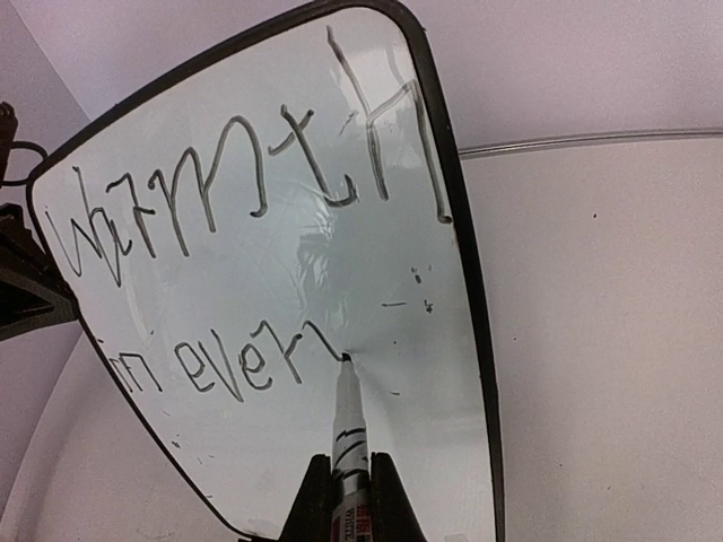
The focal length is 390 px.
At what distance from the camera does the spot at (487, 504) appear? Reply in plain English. Roughly 173 mm from the viewpoint.
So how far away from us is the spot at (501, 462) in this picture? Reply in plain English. It's roughly 156 mm from the lens.
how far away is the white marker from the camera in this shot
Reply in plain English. The depth is 110 mm.
